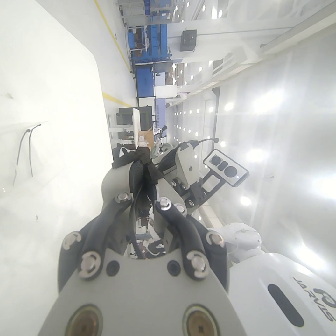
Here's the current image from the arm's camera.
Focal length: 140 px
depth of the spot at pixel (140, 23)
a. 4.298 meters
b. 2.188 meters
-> a
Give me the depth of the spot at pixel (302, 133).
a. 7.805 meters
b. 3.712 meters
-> b
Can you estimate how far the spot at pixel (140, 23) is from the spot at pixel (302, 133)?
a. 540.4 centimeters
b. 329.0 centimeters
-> a
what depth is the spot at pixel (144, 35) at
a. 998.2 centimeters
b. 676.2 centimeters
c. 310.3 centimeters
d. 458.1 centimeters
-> d
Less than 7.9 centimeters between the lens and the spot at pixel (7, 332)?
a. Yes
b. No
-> b
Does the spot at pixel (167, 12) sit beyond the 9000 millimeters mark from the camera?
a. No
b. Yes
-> a
